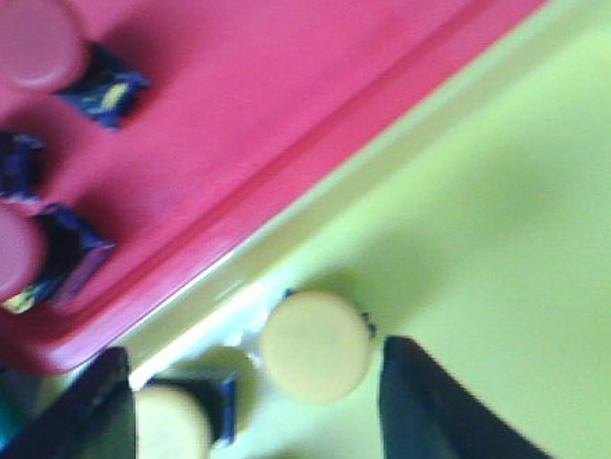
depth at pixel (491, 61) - 283 mm
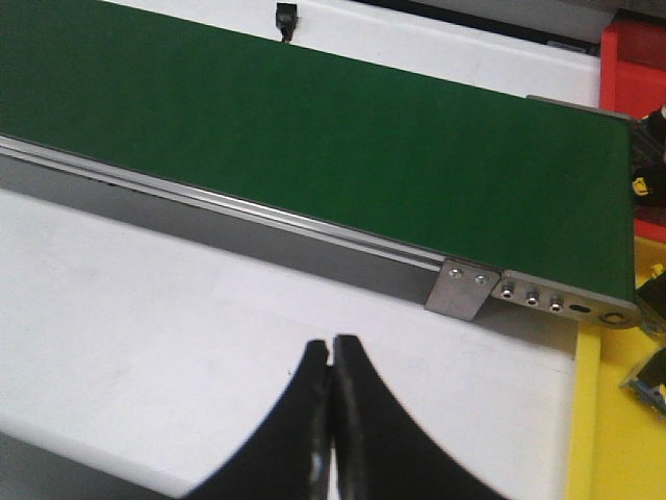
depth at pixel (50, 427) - 311 mm
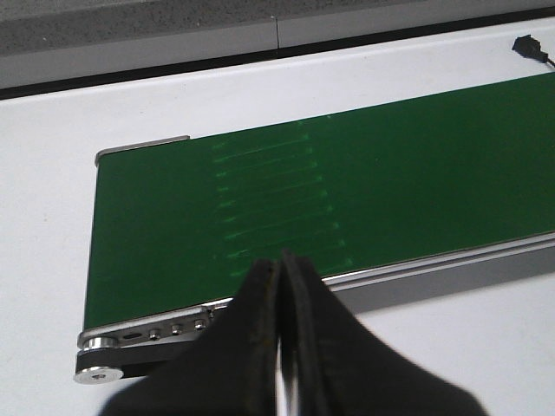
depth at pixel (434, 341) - 318 mm
